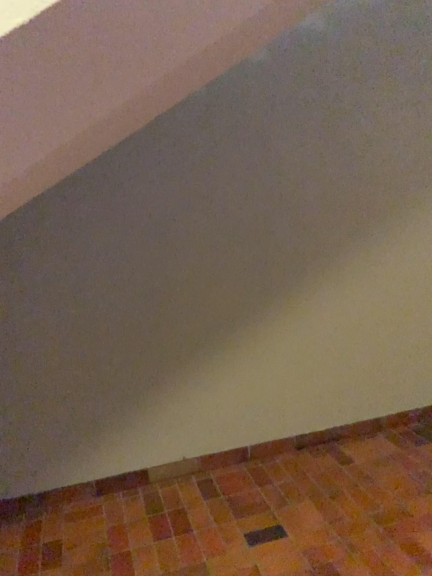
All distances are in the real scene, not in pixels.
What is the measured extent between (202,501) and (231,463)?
35cm

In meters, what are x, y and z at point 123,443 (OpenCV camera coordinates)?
(-0.51, 0.91, 2.71)

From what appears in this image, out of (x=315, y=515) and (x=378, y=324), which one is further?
(x=378, y=324)

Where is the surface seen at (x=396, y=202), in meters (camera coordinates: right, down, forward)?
(1.11, -0.48, 2.94)

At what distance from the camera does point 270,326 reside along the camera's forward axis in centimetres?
284

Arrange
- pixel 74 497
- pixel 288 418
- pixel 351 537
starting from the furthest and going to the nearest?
pixel 288 418, pixel 74 497, pixel 351 537

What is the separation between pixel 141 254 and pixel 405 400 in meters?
2.00

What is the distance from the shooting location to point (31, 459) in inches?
102

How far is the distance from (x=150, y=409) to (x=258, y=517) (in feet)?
2.64

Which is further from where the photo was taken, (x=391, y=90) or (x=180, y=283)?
(x=391, y=90)

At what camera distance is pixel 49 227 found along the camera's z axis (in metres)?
2.41

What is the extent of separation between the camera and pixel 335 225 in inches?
112

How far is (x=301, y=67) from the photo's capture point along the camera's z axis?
103 inches

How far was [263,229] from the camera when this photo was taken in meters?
2.73

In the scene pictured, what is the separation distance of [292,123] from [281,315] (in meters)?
1.09

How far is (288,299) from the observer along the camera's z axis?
2844 millimetres

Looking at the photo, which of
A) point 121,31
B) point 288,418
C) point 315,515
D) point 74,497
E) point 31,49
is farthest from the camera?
point 288,418

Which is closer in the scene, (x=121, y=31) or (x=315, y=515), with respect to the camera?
(x=121, y=31)

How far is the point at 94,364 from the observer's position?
2.59 metres

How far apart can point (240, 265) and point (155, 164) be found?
0.73 m

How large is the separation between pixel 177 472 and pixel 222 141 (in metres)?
1.87

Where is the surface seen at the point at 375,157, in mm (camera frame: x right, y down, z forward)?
(952, -736, 2855)

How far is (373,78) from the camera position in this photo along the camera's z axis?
276cm
